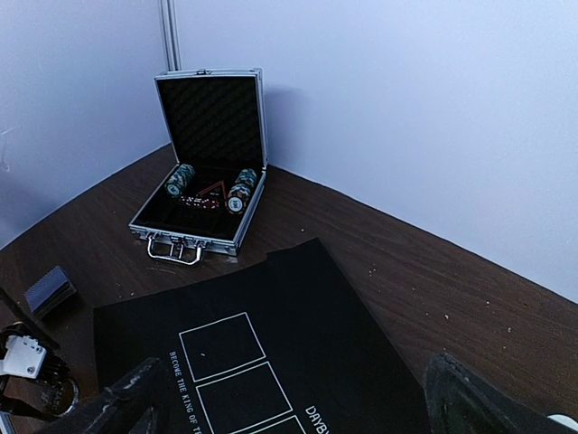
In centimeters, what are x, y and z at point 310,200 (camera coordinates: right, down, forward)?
(3.4, -2.9, 59.9)

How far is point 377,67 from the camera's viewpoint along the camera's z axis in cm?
43.9

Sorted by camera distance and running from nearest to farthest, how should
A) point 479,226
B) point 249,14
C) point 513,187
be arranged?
point 513,187 < point 479,226 < point 249,14

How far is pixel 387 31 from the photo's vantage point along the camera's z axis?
394mm

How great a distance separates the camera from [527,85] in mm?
305

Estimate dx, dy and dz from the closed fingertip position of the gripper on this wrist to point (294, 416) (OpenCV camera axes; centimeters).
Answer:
(0.0, 17.2, 20.5)

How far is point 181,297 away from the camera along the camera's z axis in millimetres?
410

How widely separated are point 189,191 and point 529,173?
0.614 m

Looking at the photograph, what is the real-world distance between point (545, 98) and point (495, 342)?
351 millimetres

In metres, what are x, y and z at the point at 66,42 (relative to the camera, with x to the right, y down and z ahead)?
(-0.506, -0.385, 0.479)

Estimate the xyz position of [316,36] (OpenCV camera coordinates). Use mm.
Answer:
(41, -310, 471)

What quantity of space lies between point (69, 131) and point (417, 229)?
801 millimetres

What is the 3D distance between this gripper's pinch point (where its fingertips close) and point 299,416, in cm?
26.8

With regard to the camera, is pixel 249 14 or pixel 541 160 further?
pixel 249 14

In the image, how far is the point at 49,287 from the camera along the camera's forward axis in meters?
0.378

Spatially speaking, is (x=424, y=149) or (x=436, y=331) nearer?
(x=436, y=331)

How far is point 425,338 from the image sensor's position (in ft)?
1.220

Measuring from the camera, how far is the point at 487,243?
1.529 ft

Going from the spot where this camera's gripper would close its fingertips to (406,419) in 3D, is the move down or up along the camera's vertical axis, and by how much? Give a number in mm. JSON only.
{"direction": "down", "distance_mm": 181}

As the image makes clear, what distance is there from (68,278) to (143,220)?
18.0cm

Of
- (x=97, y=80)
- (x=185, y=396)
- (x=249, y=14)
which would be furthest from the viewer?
(x=97, y=80)

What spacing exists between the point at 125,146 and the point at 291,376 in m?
0.711

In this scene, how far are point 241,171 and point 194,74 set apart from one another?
0.213m

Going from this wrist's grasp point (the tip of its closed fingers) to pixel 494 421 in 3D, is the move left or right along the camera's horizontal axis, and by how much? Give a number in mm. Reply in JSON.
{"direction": "right", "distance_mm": 46}

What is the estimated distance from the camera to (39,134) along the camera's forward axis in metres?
0.520

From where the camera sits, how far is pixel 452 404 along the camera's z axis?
0.233ft

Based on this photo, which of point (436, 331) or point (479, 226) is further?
point (479, 226)
